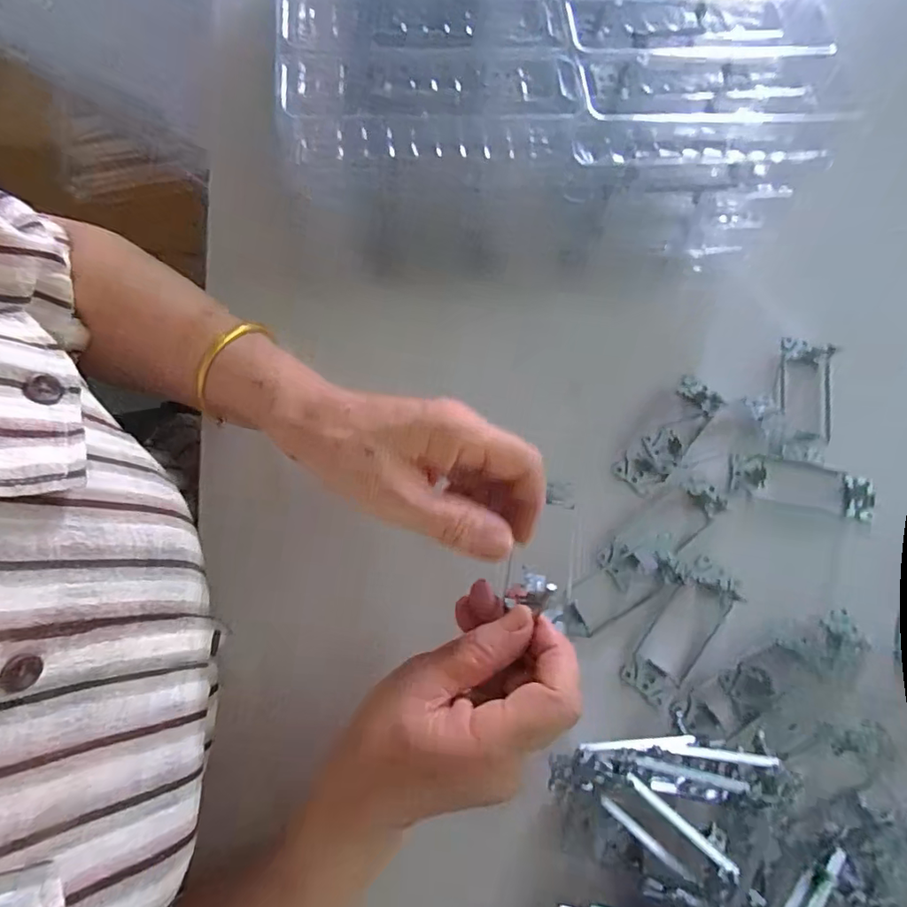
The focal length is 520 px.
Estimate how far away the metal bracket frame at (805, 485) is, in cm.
38.4
